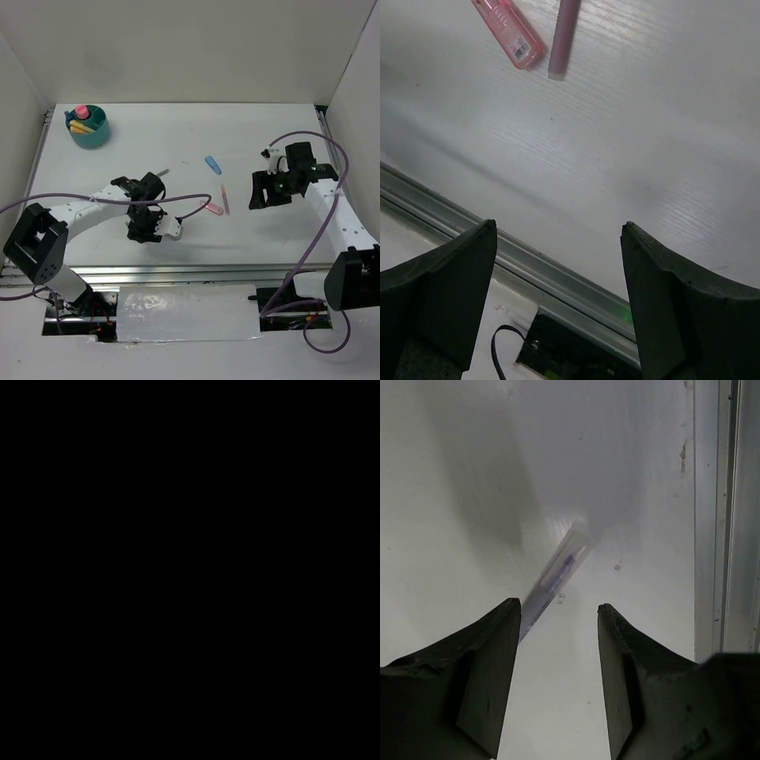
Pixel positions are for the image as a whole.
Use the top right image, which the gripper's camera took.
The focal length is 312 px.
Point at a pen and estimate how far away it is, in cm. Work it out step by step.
Location: (565, 35)
Edge pixels: (553, 37), (573, 41)
Size in pixels = √((573 - 553)² + (41 - 37)²) = 20 px
Actual size ≈ 1.6 cm
Depth = focal length · actual size / size in pixels = 312 · 1.6 / 20 = 25.0 cm
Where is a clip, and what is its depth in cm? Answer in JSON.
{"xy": [508, 32], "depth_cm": 24.0}
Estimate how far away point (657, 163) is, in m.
0.248
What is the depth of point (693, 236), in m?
0.259
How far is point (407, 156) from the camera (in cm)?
34.5
